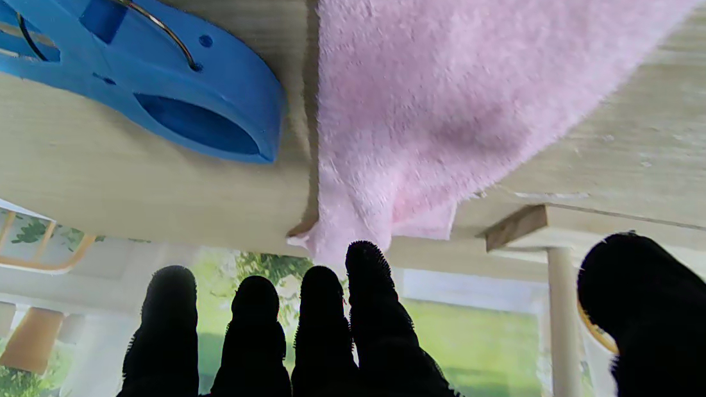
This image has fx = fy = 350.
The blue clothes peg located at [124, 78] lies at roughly 4.4 inches from the camera.
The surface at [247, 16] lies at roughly 4.6 inches from the camera.
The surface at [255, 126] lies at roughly 5.2 inches from the camera.
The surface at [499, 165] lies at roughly 5.9 inches from the camera.
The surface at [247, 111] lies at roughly 5.0 inches from the camera.
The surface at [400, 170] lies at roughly 6.3 inches from the camera.
